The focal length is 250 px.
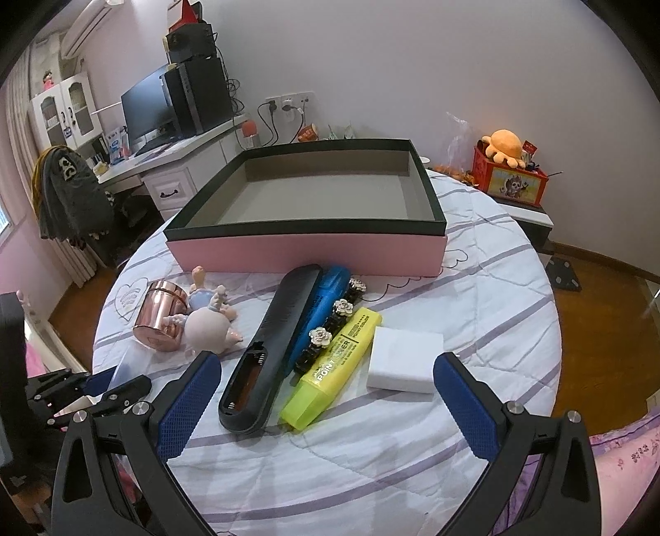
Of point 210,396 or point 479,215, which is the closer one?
point 210,396

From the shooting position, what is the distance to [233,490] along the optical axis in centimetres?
11.4

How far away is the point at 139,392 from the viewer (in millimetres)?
155

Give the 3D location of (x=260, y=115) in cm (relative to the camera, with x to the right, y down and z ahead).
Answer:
(-33.6, -85.6, 107.2)

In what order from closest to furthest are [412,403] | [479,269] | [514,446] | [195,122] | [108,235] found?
[514,446] < [412,403] < [479,269] < [195,122] < [108,235]

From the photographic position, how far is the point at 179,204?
36.86 inches

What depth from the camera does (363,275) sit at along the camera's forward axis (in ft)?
0.759

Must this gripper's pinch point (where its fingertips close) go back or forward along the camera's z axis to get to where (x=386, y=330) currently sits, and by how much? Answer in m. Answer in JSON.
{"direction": "forward", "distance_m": 0.038}

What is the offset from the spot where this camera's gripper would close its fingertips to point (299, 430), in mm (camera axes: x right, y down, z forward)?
(-18, 59, 14)

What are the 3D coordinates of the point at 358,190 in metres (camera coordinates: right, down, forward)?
(0.046, -0.128, 0.337)

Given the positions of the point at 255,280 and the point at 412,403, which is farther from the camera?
the point at 255,280

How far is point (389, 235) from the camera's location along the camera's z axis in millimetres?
196

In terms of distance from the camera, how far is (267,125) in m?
1.105

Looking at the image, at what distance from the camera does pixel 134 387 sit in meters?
0.152

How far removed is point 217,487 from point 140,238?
5.212ft

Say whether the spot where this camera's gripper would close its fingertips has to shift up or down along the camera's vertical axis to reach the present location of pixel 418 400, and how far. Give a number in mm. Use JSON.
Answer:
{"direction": "down", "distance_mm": 41}

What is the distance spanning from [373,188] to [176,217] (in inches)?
10.22

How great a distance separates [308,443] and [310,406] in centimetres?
2.5

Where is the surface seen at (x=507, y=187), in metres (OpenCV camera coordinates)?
(0.766, -0.399, 0.811)

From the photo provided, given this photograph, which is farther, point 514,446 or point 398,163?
point 398,163

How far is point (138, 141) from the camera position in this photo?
4.032 ft

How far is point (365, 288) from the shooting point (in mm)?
209

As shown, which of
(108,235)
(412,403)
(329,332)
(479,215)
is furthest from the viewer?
(108,235)

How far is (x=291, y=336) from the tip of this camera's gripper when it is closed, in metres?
0.050

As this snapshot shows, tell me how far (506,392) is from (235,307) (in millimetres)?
239

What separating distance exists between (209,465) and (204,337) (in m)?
0.097

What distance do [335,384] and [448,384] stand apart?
82 millimetres
